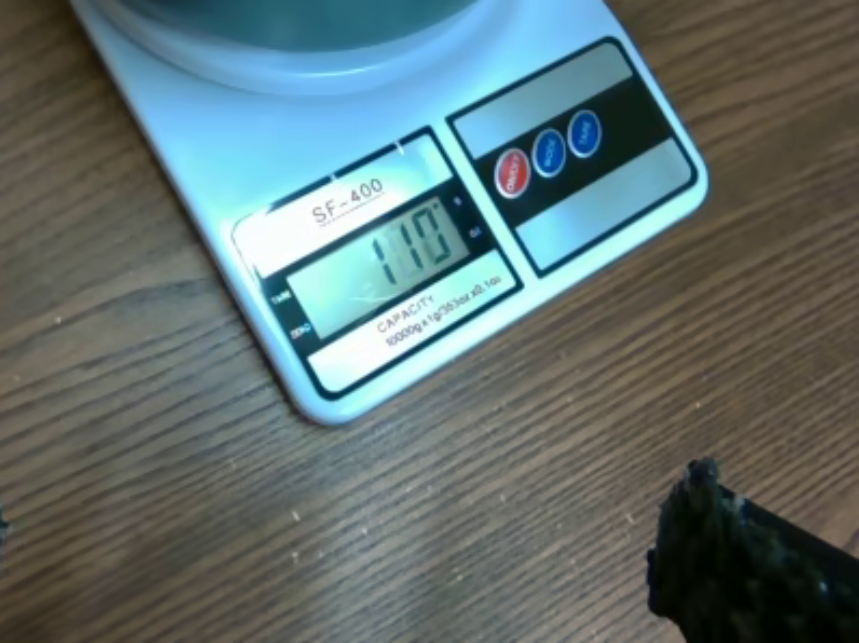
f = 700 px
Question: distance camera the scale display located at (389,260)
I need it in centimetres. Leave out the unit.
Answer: 20.0

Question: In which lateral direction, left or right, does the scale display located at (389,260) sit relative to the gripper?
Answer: right

